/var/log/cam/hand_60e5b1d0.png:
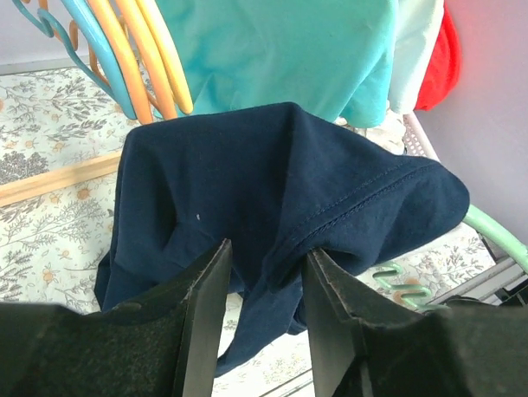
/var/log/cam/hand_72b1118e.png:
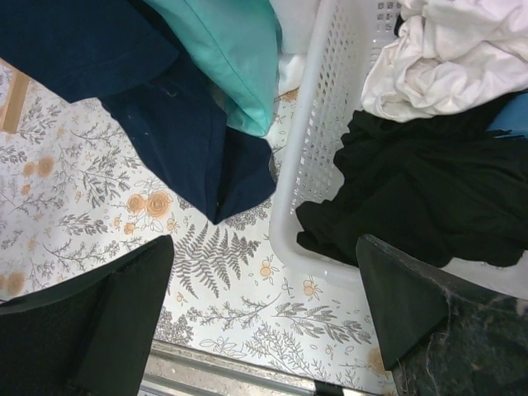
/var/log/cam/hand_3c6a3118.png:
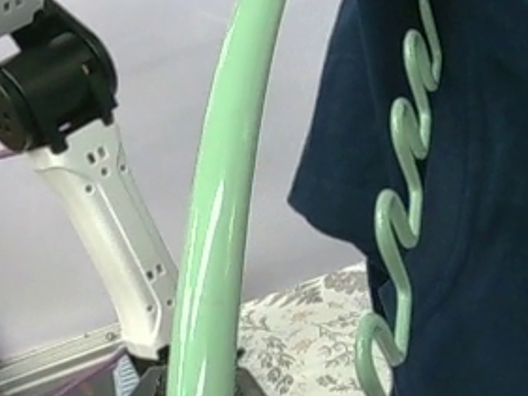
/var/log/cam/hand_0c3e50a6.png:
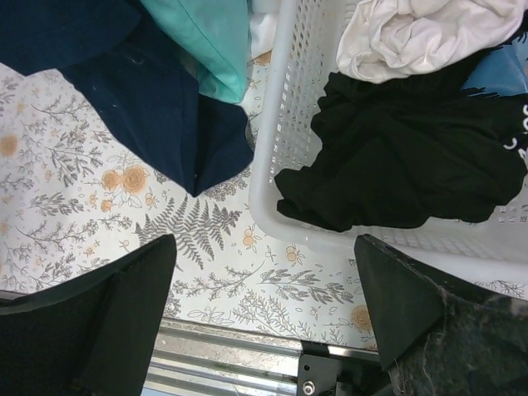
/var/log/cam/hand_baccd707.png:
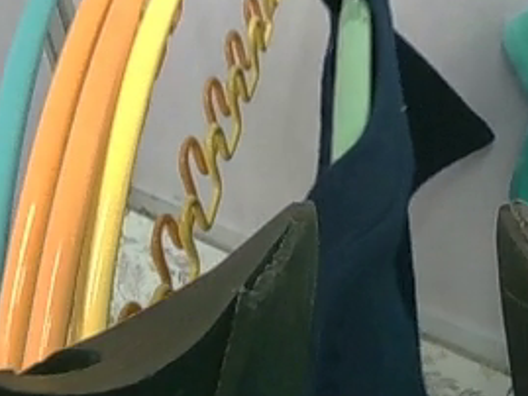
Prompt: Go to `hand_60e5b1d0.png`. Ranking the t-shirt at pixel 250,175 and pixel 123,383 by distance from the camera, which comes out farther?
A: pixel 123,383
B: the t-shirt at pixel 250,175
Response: B

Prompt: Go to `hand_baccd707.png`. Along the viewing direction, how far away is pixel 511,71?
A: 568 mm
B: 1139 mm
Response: A

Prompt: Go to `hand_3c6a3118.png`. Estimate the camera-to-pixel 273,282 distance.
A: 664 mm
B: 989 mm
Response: B

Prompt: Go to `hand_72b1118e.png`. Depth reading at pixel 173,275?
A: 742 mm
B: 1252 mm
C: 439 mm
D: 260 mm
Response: C

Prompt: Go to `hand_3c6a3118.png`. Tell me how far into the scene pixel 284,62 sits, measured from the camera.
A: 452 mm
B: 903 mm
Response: B

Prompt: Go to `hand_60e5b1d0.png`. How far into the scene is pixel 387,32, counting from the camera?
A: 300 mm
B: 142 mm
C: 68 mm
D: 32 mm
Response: A

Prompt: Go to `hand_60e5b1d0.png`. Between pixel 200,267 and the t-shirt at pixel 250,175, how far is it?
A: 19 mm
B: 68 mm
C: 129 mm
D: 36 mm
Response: B

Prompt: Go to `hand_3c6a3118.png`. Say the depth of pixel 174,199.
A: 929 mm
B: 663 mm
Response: A

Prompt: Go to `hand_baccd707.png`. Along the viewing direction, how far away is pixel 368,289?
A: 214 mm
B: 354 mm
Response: A

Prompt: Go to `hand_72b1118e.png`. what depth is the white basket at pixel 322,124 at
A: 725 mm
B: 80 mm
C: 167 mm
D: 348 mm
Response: D

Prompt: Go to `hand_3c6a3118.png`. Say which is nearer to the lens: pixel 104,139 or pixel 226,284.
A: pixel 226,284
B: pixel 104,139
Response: A

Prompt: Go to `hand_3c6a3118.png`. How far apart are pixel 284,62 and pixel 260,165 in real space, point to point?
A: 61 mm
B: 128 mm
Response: B

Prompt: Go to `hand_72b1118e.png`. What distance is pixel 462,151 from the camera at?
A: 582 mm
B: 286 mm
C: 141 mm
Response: B

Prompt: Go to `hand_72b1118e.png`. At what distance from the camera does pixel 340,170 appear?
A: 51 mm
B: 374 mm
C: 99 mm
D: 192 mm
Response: B

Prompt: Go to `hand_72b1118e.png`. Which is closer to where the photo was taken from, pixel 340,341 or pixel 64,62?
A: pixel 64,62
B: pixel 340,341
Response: A

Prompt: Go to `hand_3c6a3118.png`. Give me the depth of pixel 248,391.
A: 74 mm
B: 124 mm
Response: B

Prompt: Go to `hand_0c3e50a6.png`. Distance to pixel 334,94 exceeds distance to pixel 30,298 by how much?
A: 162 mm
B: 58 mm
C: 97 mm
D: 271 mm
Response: D

